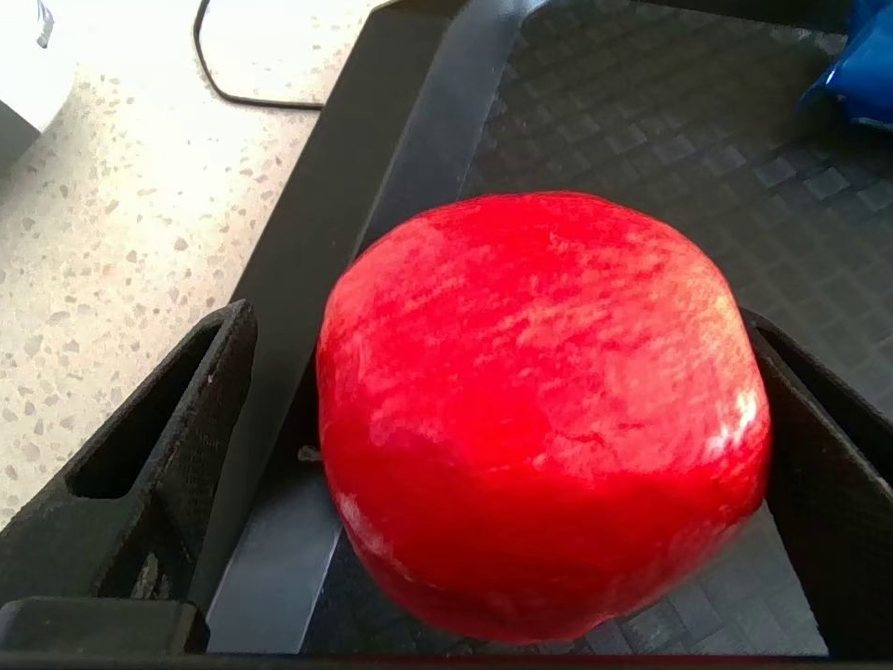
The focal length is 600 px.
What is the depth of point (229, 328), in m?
0.11
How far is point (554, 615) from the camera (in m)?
0.08
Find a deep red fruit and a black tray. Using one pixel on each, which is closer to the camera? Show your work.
Deep red fruit: at (540, 408), depth ≈ 8.0 cm
Black tray: at (816, 224), depth ≈ 17.3 cm
Compare the depths: 8.0 < 17.3
Closer: deep red fruit
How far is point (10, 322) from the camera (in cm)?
18.4
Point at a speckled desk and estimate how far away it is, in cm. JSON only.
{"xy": [44, 306], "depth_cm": 18.6}
